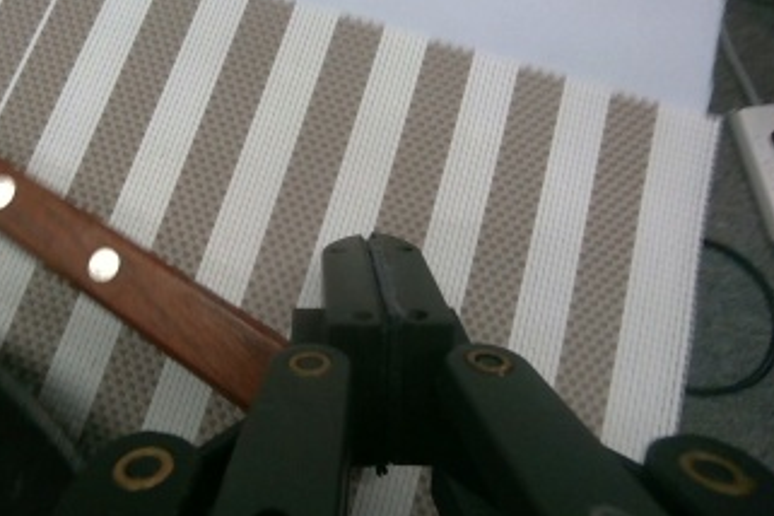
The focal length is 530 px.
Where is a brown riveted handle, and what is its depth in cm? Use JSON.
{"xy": [203, 331], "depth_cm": 8.2}
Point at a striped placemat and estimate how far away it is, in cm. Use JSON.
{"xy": [259, 126], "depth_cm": 12.1}
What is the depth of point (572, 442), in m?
0.055
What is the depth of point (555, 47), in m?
0.127
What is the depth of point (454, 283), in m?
0.113
